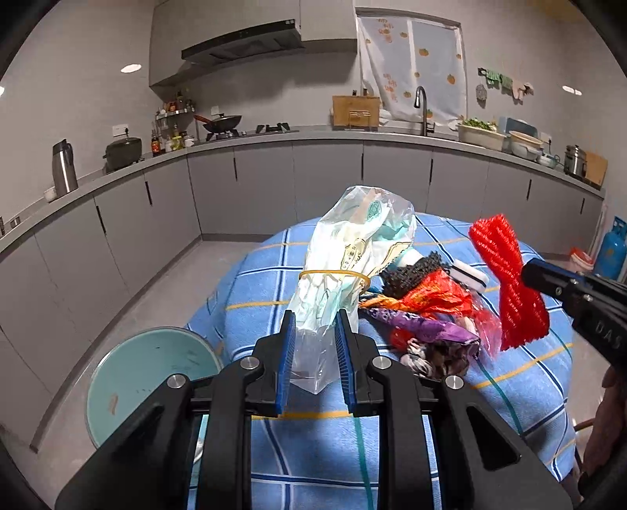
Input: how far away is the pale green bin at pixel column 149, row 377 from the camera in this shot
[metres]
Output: 0.290 metres.
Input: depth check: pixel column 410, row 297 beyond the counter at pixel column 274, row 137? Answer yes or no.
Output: no
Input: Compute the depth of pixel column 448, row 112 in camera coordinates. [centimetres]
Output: Somewhere near 152.6 centimetres.
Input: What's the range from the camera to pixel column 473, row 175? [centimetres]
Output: The depth is 123.8 centimetres.
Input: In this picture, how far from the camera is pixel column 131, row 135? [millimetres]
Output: Maybe 1382 millimetres.
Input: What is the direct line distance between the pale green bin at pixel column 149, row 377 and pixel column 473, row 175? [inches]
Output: It comes to 69.0 inches.
